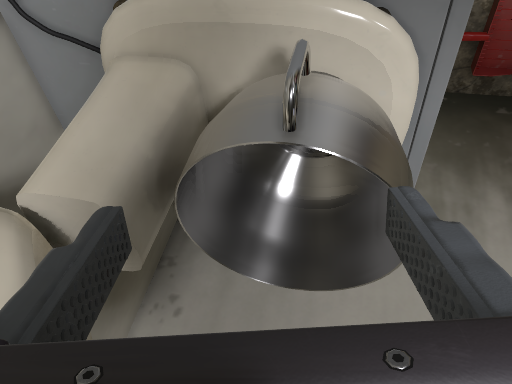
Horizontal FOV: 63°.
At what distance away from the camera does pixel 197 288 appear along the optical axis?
962 millimetres

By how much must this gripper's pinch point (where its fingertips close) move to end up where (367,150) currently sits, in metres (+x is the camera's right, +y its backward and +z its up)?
(0.077, -0.126, 0.039)

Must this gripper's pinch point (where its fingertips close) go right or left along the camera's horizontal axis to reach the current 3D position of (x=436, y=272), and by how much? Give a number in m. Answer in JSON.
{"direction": "right", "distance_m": 0.049}

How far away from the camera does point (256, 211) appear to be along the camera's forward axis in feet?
1.533

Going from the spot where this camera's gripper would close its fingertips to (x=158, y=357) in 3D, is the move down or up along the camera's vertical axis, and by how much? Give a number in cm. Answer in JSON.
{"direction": "down", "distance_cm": 1.8}

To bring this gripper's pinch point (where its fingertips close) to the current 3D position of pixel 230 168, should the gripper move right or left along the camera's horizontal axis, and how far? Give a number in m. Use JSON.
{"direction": "left", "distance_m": 0.027}

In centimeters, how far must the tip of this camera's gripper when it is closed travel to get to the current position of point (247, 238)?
29.0

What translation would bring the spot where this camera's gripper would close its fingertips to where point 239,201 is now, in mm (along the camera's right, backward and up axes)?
(-18, -296, 0)

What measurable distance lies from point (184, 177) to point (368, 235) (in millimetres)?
193

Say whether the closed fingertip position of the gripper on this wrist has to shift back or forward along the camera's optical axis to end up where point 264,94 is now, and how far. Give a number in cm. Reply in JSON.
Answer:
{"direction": "forward", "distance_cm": 16.0}

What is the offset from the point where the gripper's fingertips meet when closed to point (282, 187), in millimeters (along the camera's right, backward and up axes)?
(31, -319, 16)

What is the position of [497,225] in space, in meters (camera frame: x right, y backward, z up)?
(0.586, -1.016, -0.081)

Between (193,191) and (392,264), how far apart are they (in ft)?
0.633

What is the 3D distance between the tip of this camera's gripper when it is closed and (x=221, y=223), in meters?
0.277

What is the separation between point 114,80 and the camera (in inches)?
16.60

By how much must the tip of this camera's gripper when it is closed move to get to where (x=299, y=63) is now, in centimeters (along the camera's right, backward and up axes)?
(2.9, -11.3, 9.6)

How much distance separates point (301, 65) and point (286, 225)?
226mm

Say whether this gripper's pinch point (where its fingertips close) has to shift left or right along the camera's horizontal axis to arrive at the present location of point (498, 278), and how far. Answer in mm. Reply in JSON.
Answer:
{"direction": "right", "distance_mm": 60}

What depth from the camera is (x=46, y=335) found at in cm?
10.3

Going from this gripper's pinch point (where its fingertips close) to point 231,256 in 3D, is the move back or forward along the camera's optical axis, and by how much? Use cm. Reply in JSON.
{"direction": "forward", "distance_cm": 26.6}
